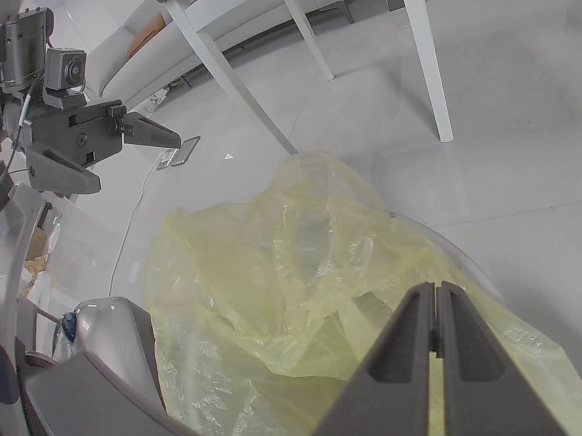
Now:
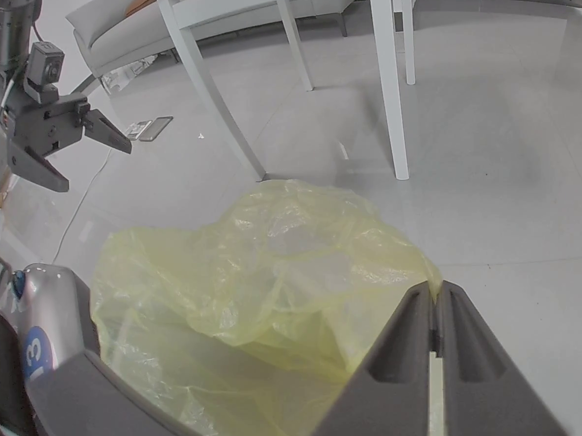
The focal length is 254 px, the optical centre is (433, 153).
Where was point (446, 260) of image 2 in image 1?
[508, 211]
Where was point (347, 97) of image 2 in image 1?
[370, 77]
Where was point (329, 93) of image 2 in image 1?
[352, 77]
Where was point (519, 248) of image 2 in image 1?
[578, 186]
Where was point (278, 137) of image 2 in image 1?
[311, 128]
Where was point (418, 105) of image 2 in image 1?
[444, 69]
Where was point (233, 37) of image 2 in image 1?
[240, 51]
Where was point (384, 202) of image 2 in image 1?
[433, 166]
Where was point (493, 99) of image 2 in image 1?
[517, 51]
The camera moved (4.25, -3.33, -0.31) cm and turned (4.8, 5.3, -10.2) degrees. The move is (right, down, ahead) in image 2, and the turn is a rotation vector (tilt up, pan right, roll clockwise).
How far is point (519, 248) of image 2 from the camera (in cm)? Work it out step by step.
Same point in image 1: (578, 186)
Lens distortion: too large to triangulate
Estimated depth ≈ 39.8 cm
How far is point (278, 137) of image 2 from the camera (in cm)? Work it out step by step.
Same point in image 1: (311, 128)
Lens distortion: too large to triangulate
Estimated depth ≈ 60.8 cm
